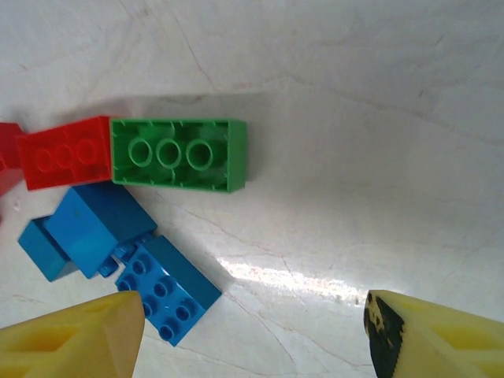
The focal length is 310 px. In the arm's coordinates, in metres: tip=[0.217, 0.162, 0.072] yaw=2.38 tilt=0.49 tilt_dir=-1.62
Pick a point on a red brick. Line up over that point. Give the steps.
Red brick: at (65, 152)
Where the gripper would land: (293, 250)
Offset right in the image ≈ -0.120 m
Offset up in the image ≈ 0.049 m
Image right, in the arm's axes = (cos(yaw), sin(yaw)) = (cos(2.38), sin(2.38)) = (-0.724, 0.690)
Image up, in the arm's axes = (-sin(yaw), cos(yaw)) = (-0.690, -0.724)
Move = offset right × image right + offset up × image up = -0.120 × (-0.724, 0.690) + 0.049 × (-0.690, -0.724) = (0.053, -0.118) m
Target = tip + move = (0.217, 0.162) + (0.053, -0.118) = (0.270, 0.044) m
Length of the move = √(0.053² + (-0.118)²) = 0.129 m
Lined up to begin with (within 0.02 m)? 0.129 ≥ 0.02, so no
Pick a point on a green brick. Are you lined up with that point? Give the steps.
Green brick: at (179, 154)
Where the gripper would land: (293, 250)
Offset right in the image ≈ -0.047 m
Offset up in the image ≈ 0.046 m
Image right, in the arm's axes = (cos(yaw), sin(yaw)) = (cos(2.38), sin(2.38)) = (-0.724, 0.690)
Image up, in the arm's axes = (-sin(yaw), cos(yaw)) = (-0.690, -0.724)
Move = offset right × image right + offset up × image up = -0.047 × (-0.724, 0.690) + 0.046 × (-0.690, -0.724) = (0.002, -0.066) m
Target = tip + move = (0.217, 0.162) + (0.002, -0.066) = (0.219, 0.096) m
Length of the move = √(0.002² + (-0.066)²) = 0.066 m
Lined up (within 0.02 m)? 0.066 ≥ 0.02, so no
